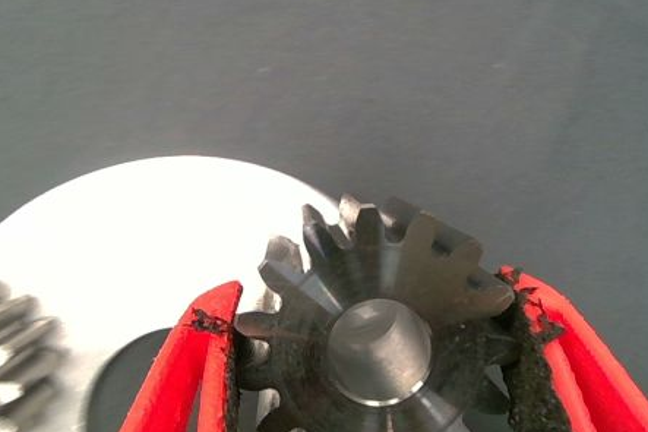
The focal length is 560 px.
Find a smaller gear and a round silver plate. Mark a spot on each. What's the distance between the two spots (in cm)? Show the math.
Smaller gear: pixel (381, 355), depth ≈ 8.0 cm
Round silver plate: pixel (141, 230), depth ≈ 15.0 cm
Gap in the image plane ≈ 5.8 cm
Depth gap = 15.0 - 8.0 = 7.0 cm
Distance = √(gap in the image plane² + depth gap²) = √(5.8² + 7.0²) = 9.1 cm
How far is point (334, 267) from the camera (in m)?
0.080
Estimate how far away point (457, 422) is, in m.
0.080
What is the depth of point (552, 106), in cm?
17.1
